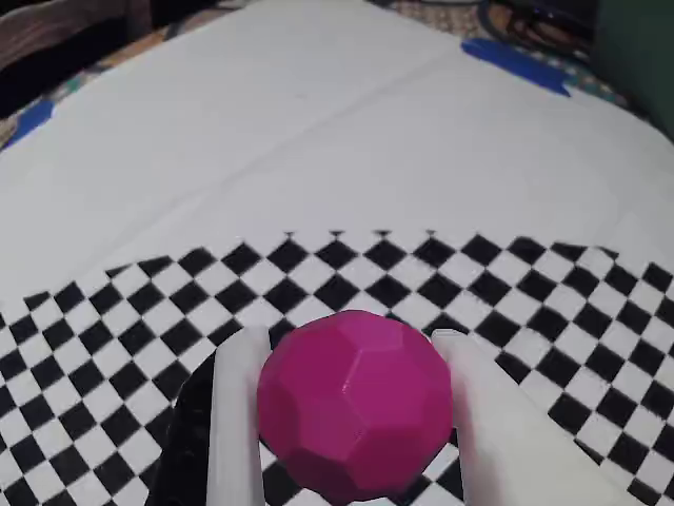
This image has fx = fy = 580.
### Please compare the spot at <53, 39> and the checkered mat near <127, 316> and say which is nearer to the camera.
the checkered mat near <127, 316>

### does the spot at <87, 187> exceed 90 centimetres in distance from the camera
no

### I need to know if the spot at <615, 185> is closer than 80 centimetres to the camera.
yes

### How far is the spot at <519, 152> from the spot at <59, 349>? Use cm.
33.9 centimetres

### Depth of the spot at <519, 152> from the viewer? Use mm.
405 millimetres

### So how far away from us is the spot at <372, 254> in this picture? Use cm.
33.7 centimetres

